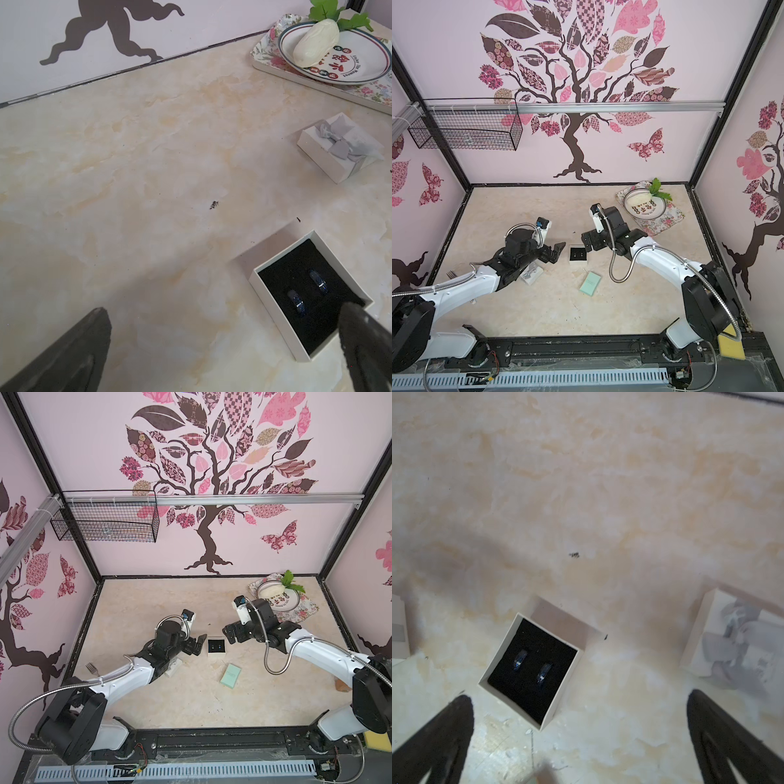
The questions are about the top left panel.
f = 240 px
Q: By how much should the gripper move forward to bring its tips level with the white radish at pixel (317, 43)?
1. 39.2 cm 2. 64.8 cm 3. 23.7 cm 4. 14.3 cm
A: 1.
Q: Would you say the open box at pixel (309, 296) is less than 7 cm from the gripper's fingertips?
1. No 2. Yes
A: 1.
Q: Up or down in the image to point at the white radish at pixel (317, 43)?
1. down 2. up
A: 2.
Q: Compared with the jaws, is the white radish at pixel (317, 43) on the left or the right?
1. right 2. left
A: 1.
